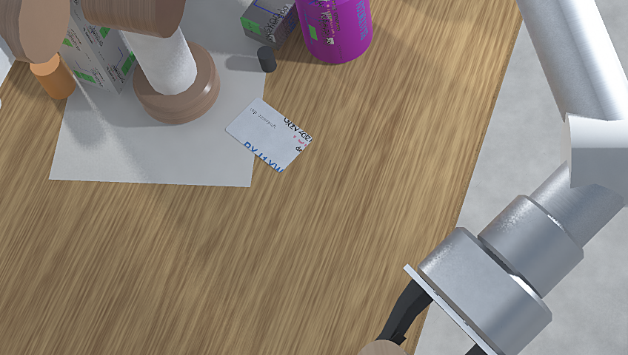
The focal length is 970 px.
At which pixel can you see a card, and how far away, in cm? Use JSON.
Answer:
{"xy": [269, 134], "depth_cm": 106.7}

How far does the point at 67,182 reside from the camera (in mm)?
1075

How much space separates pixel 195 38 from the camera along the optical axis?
1.136 metres

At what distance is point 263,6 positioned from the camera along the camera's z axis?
109.8 centimetres

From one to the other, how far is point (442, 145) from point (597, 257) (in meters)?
0.956

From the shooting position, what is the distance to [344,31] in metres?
1.036

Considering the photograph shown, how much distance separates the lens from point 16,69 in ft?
3.770

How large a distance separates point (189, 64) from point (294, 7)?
5.65 inches

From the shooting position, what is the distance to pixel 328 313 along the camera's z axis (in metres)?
0.972

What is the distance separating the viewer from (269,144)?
1.062 m

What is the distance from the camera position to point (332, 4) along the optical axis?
991mm

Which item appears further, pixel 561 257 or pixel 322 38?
pixel 322 38

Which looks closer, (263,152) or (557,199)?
(557,199)

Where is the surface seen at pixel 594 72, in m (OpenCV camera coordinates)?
(0.211, -0.079, 0.730)

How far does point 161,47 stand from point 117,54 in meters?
0.115

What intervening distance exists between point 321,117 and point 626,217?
3.424ft

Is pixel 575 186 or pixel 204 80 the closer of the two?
pixel 575 186

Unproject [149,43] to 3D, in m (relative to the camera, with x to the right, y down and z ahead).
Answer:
(-0.166, -0.135, 0.972)
